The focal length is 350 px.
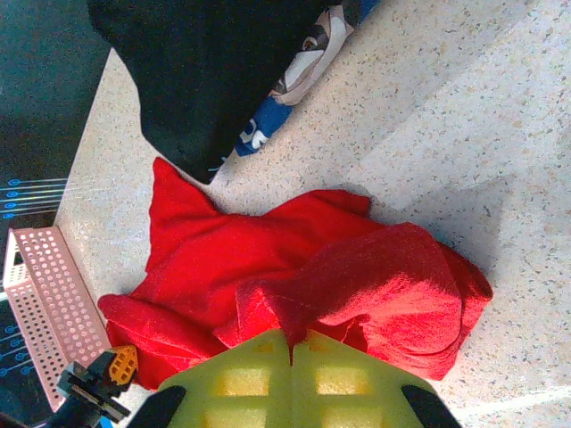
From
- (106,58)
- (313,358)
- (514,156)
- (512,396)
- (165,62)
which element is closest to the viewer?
(313,358)

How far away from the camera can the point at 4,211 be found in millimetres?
659

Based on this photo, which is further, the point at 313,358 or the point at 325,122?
the point at 325,122

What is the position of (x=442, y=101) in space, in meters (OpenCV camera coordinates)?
(0.106, -0.079, 0.235)

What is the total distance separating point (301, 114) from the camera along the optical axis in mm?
309

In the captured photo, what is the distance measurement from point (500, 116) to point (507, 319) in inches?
5.31

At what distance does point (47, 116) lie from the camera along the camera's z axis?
528 millimetres

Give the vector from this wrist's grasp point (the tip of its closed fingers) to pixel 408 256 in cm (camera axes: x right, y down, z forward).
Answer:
(5.9, -1.5, 8.2)

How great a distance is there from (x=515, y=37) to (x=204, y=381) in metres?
0.247

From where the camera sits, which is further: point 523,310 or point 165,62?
point 165,62

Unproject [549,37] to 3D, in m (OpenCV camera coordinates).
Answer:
(0.148, -0.101, 0.195)

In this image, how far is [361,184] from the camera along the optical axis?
0.934ft

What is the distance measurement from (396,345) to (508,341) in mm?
79

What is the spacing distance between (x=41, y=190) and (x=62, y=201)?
0.053 metres

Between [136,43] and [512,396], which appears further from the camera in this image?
[136,43]

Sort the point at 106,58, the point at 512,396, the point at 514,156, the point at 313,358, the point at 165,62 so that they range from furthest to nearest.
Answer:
the point at 106,58, the point at 165,62, the point at 512,396, the point at 514,156, the point at 313,358

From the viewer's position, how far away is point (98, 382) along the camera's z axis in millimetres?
491

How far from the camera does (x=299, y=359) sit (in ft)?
0.238

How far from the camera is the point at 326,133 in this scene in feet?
0.975

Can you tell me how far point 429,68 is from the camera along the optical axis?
236mm

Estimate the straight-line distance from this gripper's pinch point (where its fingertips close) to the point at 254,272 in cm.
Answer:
26.0

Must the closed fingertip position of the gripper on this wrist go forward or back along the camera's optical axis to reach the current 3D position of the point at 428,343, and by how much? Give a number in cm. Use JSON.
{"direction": "forward", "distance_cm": 12.7}

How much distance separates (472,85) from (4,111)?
58.3 centimetres

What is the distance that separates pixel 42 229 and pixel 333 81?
726 mm

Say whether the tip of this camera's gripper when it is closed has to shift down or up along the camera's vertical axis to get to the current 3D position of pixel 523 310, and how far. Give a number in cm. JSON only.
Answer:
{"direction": "down", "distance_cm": 2.7}

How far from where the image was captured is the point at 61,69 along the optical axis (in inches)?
18.74

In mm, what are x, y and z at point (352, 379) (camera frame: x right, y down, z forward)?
(14, 33, 71)
